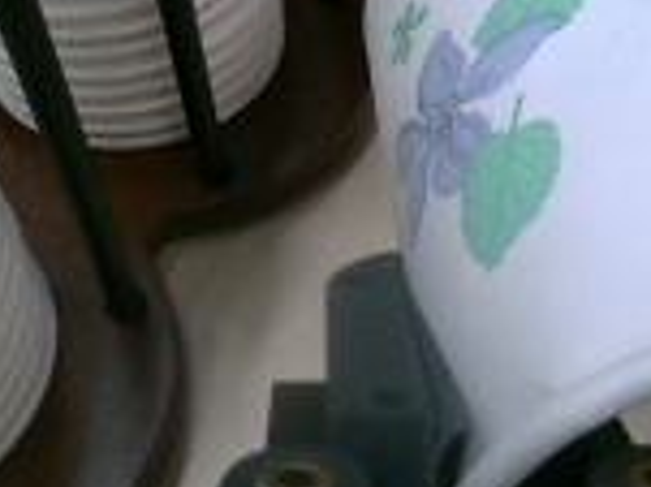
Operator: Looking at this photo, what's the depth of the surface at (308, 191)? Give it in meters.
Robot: It's about 0.222 meters away.
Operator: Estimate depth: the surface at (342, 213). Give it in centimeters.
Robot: Somewhere near 21.7 centimeters.
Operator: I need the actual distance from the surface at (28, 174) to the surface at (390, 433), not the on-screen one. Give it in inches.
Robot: Close to 6.3 inches.
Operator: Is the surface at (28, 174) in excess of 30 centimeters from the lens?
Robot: No.
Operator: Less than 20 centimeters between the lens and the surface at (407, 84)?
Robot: Yes.
